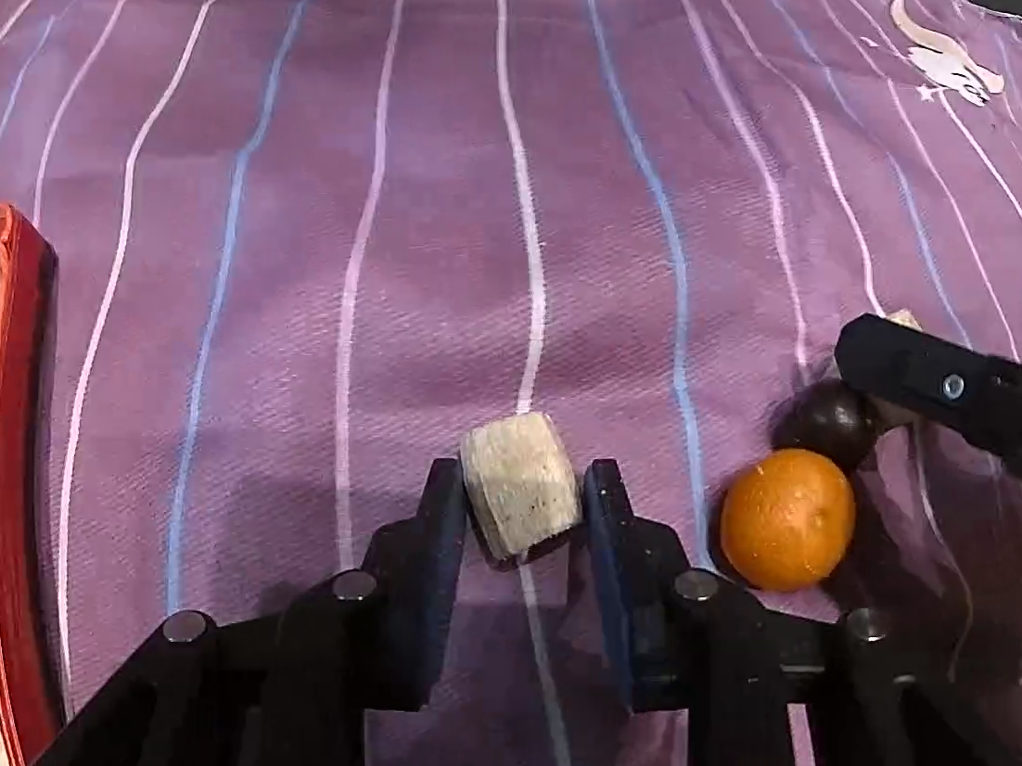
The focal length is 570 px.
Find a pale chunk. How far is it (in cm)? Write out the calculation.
Location: (515, 463)
Opposite edges: (496, 421), (543, 540)
Size in pixels = √((543 − 496)² + (540 − 421)²) = 128 px
Actual size ≈ 2.7 cm
Distance = focal length × actual size ÷ size in pixels = 570 × 2.7 ÷ 128 = 12.0 cm
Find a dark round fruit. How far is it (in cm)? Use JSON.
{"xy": [829, 421], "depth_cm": 12.8}
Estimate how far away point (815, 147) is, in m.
0.20
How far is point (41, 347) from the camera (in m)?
0.13
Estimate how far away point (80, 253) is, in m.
0.14
